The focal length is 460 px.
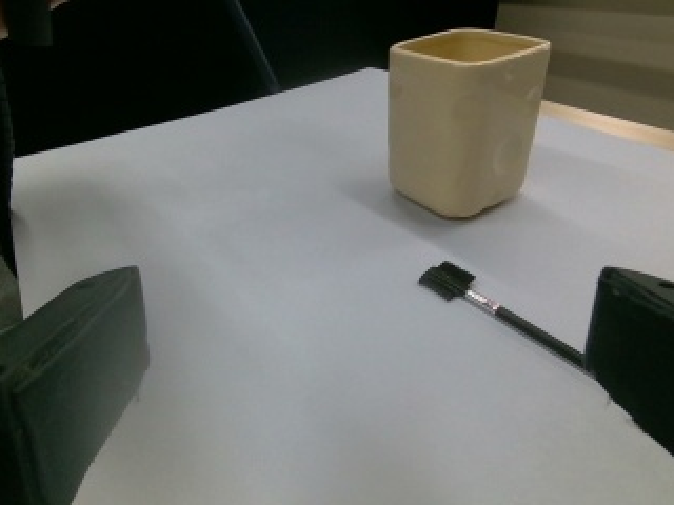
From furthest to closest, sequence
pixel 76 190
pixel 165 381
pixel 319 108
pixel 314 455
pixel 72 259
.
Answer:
pixel 319 108 → pixel 76 190 → pixel 72 259 → pixel 165 381 → pixel 314 455

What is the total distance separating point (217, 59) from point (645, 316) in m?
0.929

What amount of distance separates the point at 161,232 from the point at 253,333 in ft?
0.454

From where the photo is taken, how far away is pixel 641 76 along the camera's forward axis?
4.284ft

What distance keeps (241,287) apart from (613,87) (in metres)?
1.489

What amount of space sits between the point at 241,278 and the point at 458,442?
161 millimetres

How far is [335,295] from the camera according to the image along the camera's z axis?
0.272 metres

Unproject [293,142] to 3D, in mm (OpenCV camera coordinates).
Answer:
(-44, -113, 464)

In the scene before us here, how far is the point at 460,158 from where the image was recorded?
29.5cm

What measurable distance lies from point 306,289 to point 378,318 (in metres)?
0.050

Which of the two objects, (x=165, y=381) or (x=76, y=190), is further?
(x=76, y=190)

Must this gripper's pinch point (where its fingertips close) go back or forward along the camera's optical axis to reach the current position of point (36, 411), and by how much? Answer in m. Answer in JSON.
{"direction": "back", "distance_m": 0.062}

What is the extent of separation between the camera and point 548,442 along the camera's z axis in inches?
7.49

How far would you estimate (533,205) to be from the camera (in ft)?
1.113

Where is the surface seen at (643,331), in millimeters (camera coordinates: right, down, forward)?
(51, 13, 77)

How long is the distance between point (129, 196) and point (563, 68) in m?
1.488

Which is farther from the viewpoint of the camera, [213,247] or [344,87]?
[344,87]

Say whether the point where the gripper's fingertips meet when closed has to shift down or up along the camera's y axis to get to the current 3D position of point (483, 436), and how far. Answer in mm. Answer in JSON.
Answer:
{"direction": "down", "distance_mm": 70}

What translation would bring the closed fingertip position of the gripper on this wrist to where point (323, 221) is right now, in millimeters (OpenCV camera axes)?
(-16, -31, 227)

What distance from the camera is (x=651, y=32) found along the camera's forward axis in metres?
1.248

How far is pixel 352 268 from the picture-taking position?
293 millimetres

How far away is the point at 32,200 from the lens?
0.396 meters

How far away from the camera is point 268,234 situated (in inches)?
13.00

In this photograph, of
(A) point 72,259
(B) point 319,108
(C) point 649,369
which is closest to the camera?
(C) point 649,369

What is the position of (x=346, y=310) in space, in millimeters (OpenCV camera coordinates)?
(5, 33, 262)

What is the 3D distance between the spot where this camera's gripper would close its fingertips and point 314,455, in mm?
111

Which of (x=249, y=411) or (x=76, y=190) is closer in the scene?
(x=249, y=411)
